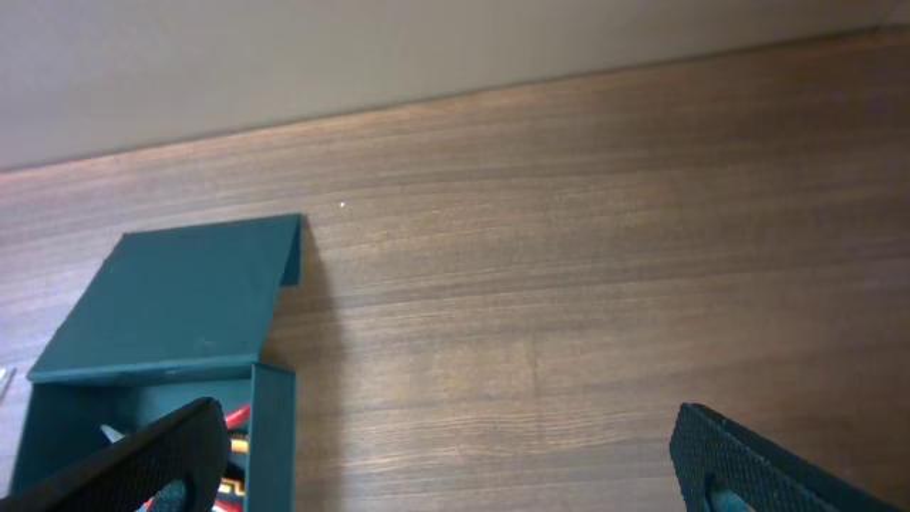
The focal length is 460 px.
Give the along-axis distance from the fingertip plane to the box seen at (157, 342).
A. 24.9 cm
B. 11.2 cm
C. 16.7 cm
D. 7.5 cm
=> A.
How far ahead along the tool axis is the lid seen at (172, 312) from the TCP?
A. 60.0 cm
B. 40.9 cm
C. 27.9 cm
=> C.
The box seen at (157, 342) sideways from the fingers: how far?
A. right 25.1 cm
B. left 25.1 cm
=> B.
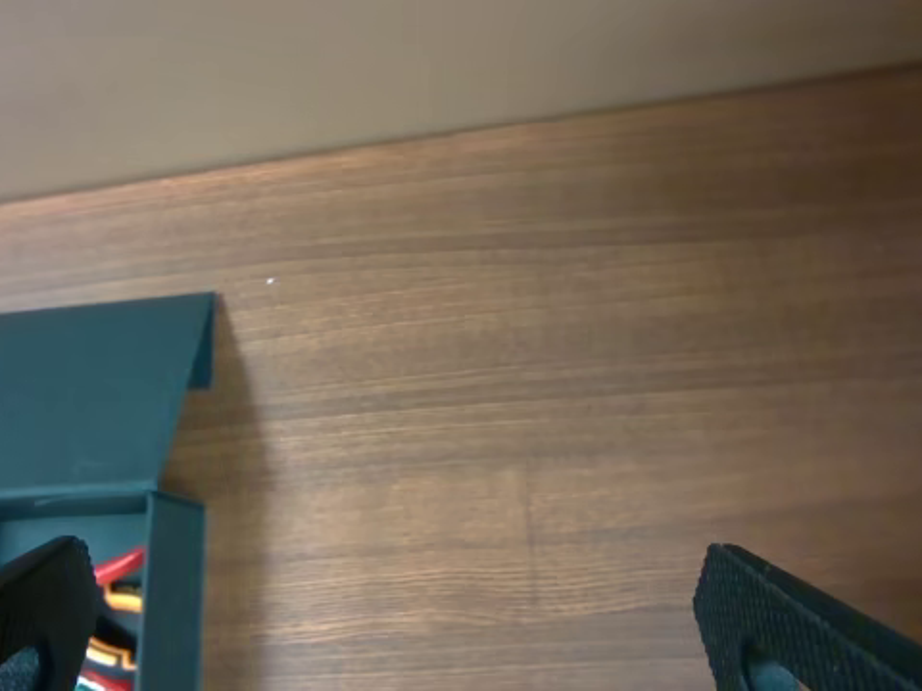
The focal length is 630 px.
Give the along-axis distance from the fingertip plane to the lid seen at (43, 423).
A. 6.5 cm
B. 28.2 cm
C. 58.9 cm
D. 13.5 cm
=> B.
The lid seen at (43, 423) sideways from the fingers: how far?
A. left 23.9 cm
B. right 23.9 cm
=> A.
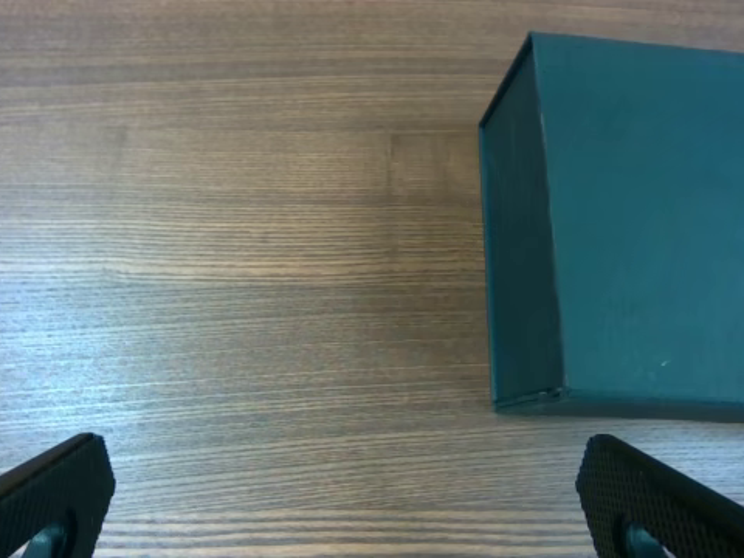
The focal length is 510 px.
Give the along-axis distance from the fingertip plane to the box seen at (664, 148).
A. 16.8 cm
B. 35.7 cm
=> A.
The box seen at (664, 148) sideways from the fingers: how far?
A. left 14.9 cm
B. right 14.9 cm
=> B.
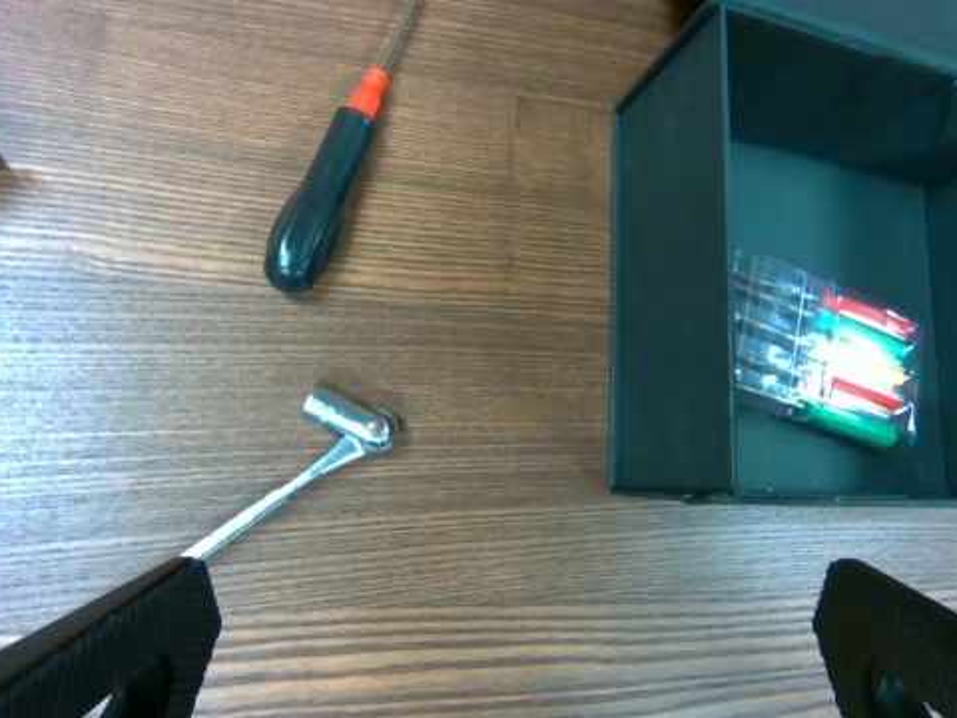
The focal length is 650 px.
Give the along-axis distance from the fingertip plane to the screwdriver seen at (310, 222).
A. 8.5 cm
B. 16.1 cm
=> B.
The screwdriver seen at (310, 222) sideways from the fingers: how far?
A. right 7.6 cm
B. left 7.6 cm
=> B.
